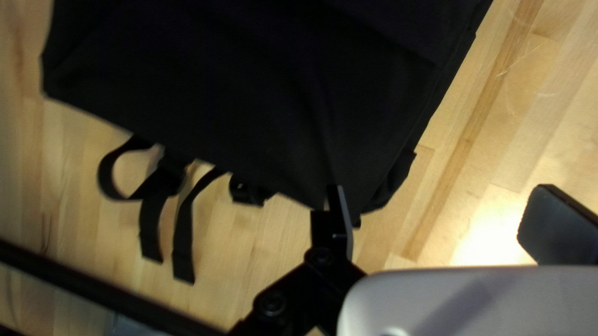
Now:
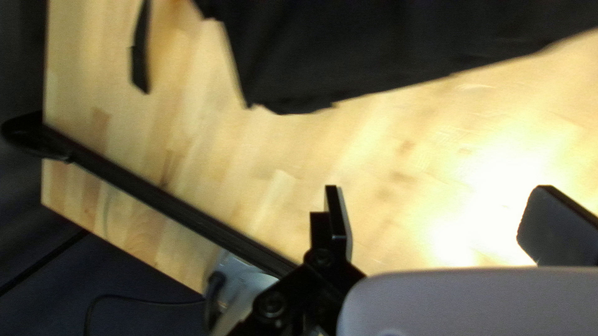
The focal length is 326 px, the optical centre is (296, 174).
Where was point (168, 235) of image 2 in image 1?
[59, 307]
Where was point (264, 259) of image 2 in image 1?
[149, 314]
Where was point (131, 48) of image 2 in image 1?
out of view
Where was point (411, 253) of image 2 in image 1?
hidden
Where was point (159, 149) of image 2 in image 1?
[33, 214]
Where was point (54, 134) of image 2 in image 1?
out of view
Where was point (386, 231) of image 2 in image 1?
[256, 260]
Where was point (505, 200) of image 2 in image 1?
hidden
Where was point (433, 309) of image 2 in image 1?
on the gripper
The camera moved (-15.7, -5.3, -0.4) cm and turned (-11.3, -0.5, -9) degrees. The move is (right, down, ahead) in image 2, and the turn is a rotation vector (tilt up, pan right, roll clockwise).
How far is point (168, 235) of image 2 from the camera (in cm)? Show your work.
Same point in image 1: (59, 307)
Lens distortion: small
Without the rotation = (59, 307) rotated by (11.3, 0.5, 9) degrees = (62, 201)
Shift in x = 62 - 168 = -106 px
Pixels from centre = 62 - 296 = -234 px
Depth = (focal length * move right - pixels from centre * move ahead) / shift = (326 * (-15.7) - (-234) * (-0.4)) / (-106) = (-5118.2 - 93.6) / (-106) = -5211.8 / (-106) = 49.2 cm
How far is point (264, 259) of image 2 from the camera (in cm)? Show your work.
Same point in image 1: (149, 314)
Lens distortion: small
Without the rotation = (149, 314) rotated by (11.3, 0.5, 9) degrees = (146, 220)
Shift in x = 146 - 264 = -118 px
Pixels from centre = 146 - 296 = -150 px
Depth = (focal length * move right - pixels from centre * move ahead) / shift = (326 * (-15.7) - (-150) * (-0.4)) / (-118) = (-5118.2 - 60) / (-118) = -5178.2 / (-118) = 43.9 cm
